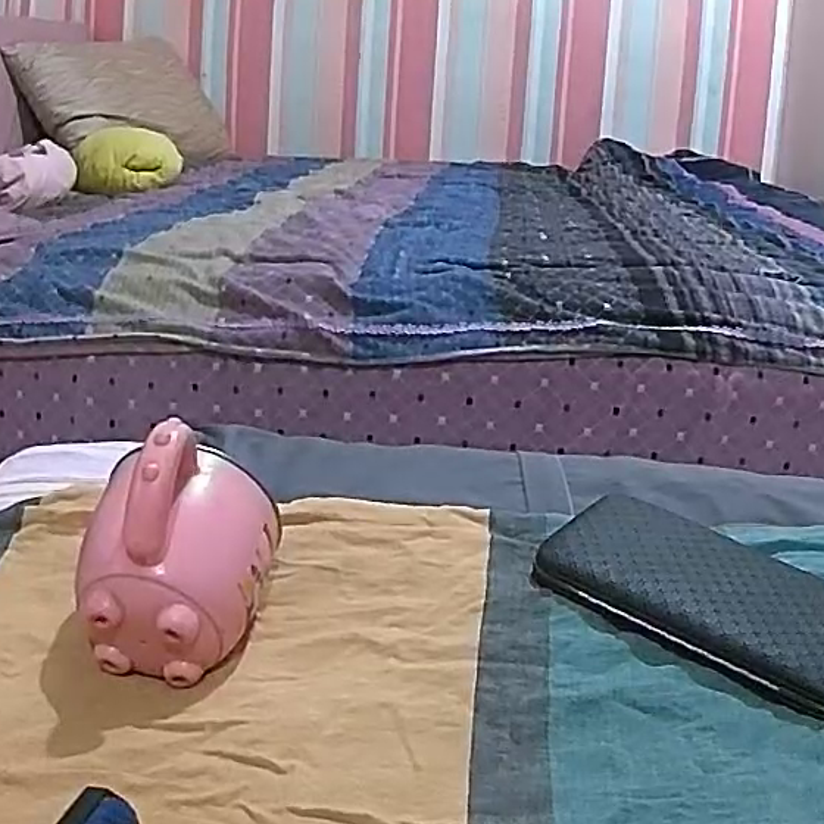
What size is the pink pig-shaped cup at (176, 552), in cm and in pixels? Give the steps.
Real size ~ 8.8 cm
Edge pixels: (140, 674), (207, 451)
Apparent size = sqrt((207 - 140)**2 + (674 - 451)**2) = 233 px
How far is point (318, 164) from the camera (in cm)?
227.5
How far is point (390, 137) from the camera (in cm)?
262.6
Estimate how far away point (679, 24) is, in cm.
243.8
